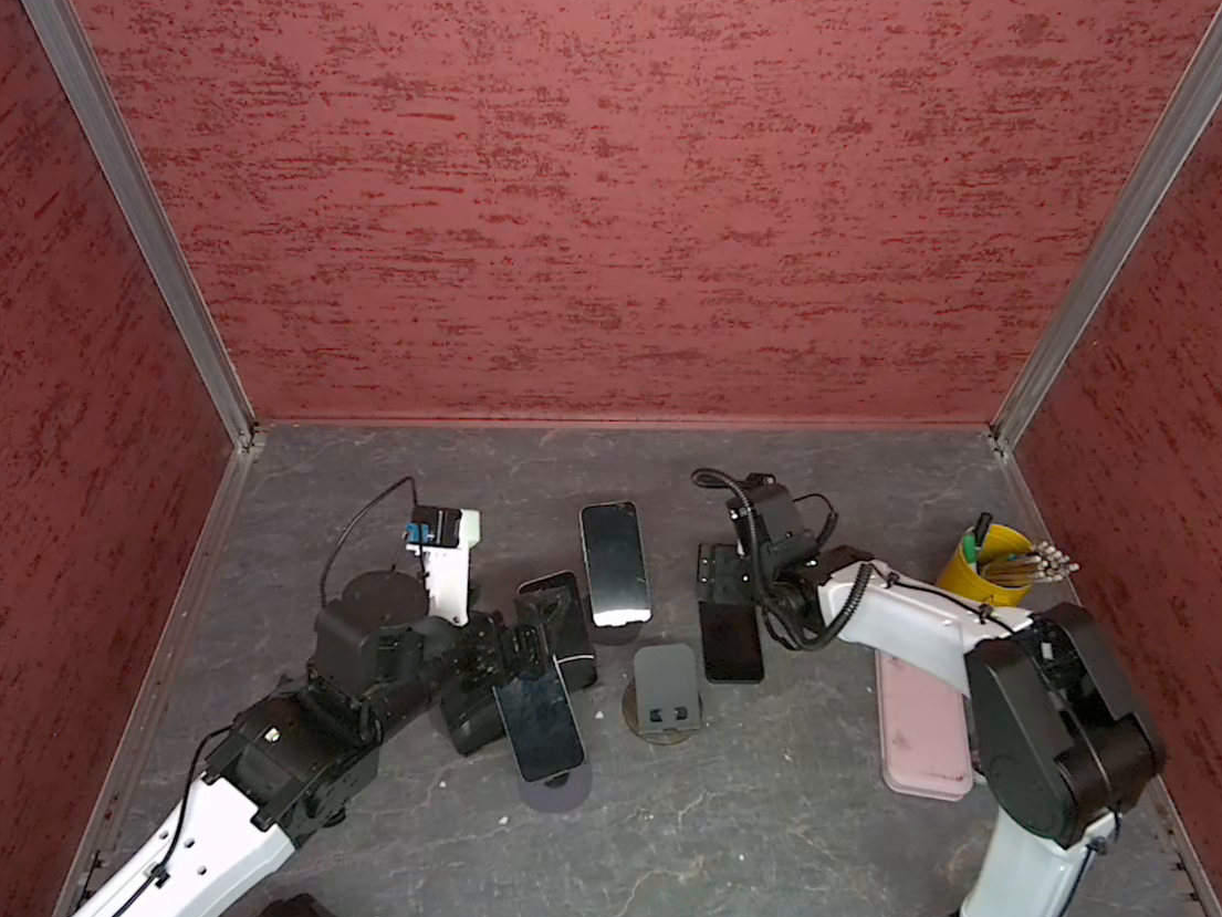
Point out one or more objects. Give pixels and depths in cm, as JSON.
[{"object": "bundle of coloured pencils", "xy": [1044, 563], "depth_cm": 86.4}, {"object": "round base phone stand", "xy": [562, 791], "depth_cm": 87.9}]
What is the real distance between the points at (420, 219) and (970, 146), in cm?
65.4
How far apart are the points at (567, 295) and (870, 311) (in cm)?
41.9
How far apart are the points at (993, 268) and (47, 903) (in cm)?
133.5
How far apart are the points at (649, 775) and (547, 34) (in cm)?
79.7
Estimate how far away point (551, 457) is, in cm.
120.2
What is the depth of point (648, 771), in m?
0.896
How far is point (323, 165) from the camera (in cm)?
94.3
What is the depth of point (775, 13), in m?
0.808
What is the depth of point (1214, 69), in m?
0.840
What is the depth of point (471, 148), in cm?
92.1
